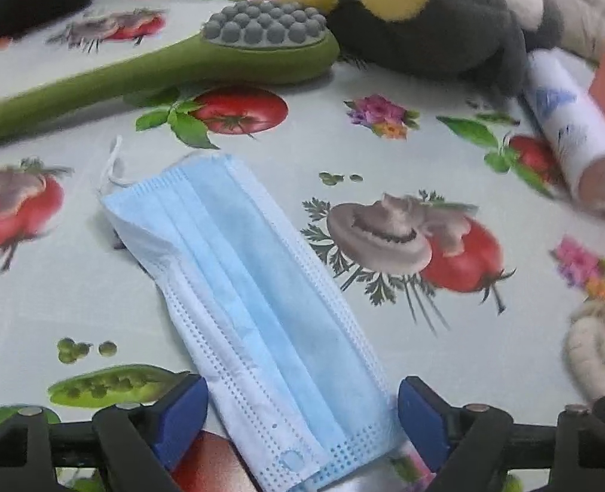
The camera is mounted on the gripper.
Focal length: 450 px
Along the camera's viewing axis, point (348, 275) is 217 mm out.
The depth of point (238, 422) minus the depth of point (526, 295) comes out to -71 mm.
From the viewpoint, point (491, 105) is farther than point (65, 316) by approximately 202 mm.
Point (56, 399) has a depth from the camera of 150 mm.
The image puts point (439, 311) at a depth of 208 mm.
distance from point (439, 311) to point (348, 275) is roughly 48 mm
